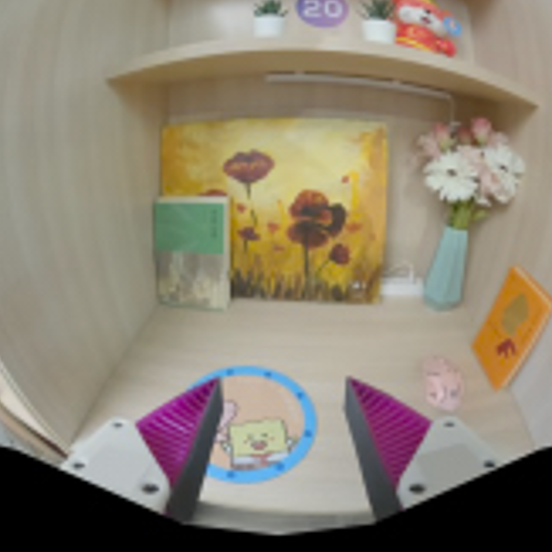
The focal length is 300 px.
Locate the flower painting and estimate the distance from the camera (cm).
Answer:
(272, 211), 60.9 cm

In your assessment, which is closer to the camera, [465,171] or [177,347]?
[465,171]

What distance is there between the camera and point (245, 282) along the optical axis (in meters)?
0.665

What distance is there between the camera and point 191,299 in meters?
0.646

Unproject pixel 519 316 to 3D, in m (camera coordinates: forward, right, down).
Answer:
(0.362, 0.406, 0.072)

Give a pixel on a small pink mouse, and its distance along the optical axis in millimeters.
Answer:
(441, 391), 389 millimeters

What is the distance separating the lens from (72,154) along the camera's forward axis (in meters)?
0.326

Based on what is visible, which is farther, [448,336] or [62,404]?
[448,336]

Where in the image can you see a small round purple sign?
(320, 8)

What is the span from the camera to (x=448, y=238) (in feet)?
1.758

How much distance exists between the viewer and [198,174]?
60.5 centimetres

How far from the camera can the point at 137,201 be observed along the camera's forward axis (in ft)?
1.753

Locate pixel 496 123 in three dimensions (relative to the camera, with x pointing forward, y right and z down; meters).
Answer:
(0.418, 0.457, -0.311)

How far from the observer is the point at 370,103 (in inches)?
21.18

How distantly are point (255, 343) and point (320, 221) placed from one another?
277mm

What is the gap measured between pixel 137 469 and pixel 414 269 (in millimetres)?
763

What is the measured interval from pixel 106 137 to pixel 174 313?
0.402m

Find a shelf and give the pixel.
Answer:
[323, 66]

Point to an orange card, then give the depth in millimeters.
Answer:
(513, 323), 378 millimeters

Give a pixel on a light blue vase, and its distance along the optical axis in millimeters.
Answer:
(448, 262), 546 millimeters

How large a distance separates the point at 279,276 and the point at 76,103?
52.6 centimetres

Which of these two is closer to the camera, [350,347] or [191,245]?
[350,347]

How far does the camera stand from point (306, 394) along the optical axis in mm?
444
